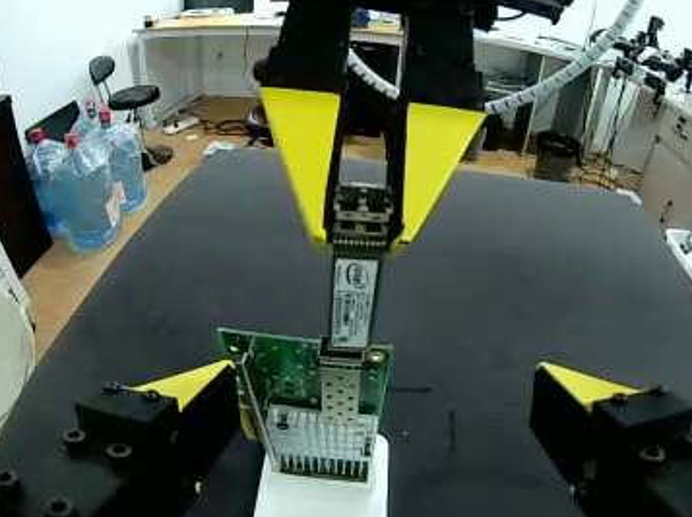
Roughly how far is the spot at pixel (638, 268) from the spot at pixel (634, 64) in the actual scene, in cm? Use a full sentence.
Measured in 3D, the distance from the spot at pixel (638, 268) to the spot at pixel (634, 64) is 195 centimeters.

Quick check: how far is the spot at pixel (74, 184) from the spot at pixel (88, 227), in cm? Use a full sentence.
The Euclidean distance from the spot at pixel (74, 184) to the spot at pixel (88, 227) measures 21 centimeters.

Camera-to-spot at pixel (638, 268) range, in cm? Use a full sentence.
The distance from the camera to the spot at pixel (638, 268) comes out to 40 centimeters.

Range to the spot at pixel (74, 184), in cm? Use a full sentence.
In this image, the depth of the spot at pixel (74, 184) is roughly 139 centimeters.

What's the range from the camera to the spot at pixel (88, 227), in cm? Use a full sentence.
Relative to the camera, the spot at pixel (88, 227) sits at a depth of 152 centimeters.

